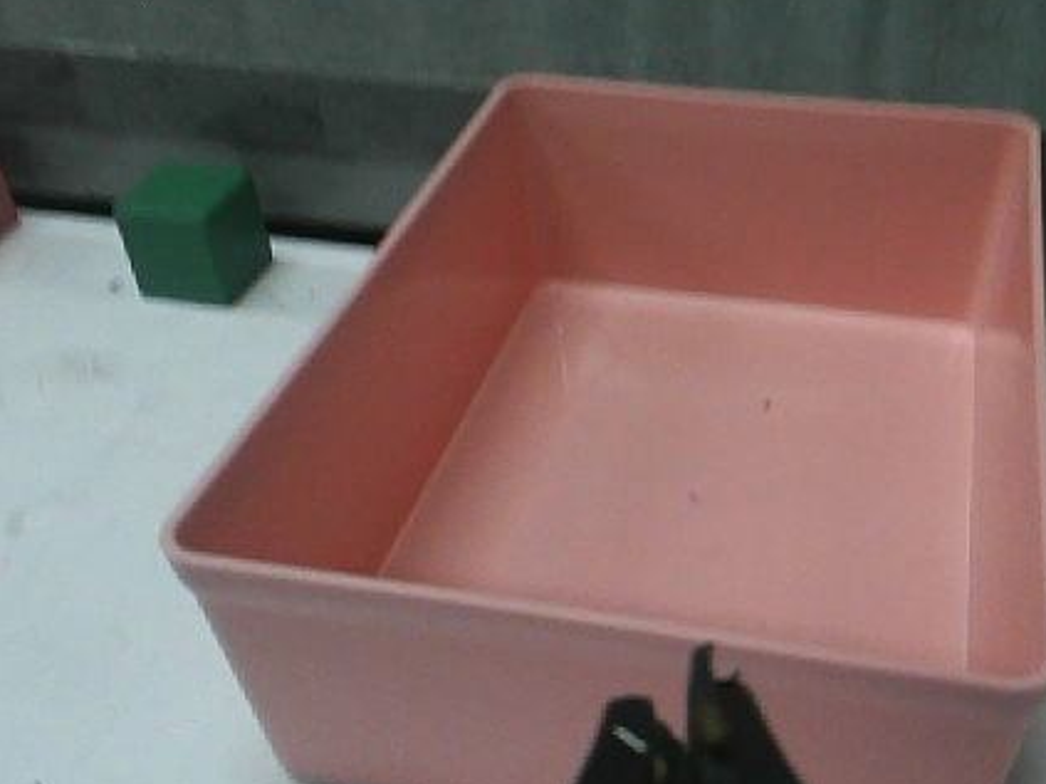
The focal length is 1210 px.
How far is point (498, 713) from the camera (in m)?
0.340
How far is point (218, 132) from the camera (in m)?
0.623
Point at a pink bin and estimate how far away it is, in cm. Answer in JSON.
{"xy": [681, 372], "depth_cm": 55.5}
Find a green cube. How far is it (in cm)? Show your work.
Pixel: (191, 228)
Opposite edges: (174, 163), (212, 301)
Apparent size = sqrt((212 - 174)^2 + (301 - 163)^2) = 143 px
Actual size: about 7.2 cm
Depth = focal length * actual size / apparent size = 1210 * 7.2 / 143 = 60.9 cm
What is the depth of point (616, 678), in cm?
31.8
